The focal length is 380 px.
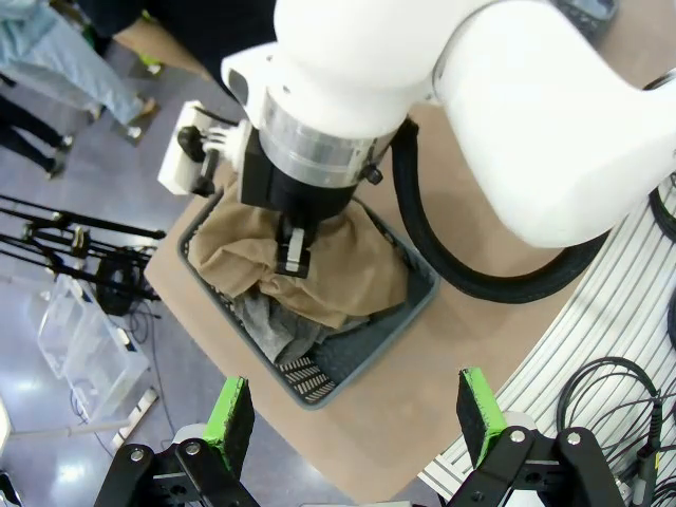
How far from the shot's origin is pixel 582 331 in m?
0.571

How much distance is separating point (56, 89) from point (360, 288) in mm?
2313

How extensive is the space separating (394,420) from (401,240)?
0.264 meters

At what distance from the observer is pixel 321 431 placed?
0.538m

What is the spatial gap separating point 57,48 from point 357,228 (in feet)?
5.428

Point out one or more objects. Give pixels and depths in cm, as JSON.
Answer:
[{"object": "grey garment", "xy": [269, 326], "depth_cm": 44.7}]

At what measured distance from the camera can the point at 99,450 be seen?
5.663 feet

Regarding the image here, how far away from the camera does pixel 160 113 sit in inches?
76.81

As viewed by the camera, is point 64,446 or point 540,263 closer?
point 540,263

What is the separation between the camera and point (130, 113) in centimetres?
183.5

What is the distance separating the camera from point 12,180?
2.454 m

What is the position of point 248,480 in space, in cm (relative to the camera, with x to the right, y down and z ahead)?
(-38.6, 96.3, 142.9)

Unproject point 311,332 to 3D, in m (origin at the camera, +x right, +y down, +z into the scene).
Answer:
(-0.035, 0.097, 0.484)

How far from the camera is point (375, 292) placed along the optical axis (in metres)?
0.438

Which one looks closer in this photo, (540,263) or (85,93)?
(540,263)

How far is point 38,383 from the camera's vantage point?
1.957 metres

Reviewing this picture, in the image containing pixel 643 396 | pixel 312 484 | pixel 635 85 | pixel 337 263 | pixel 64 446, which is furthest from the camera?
pixel 64 446

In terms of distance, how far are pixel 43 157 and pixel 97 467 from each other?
204.8cm
